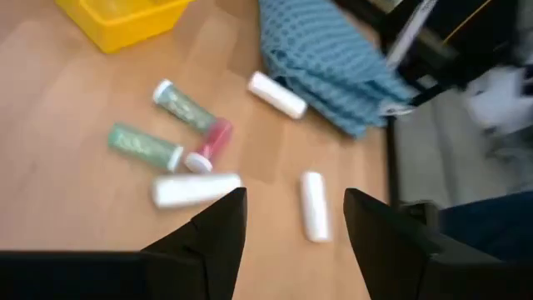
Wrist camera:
**Question:** Given the cap at <198, 163> and the cloth at <322, 59>, return the one closer to the camera.
(A) the cap
(B) the cloth
**Answer:** A

**Question:** real length of the white roll at <263, 87>?
(A) 0.24 m
(B) 0.41 m
(C) 0.08 m
(D) 0.14 m
**Answer:** C

**Question:** Edge to edge, how wide is the white roll at <263, 87>? A rough figure will do.
**Answer:** 0.03 m

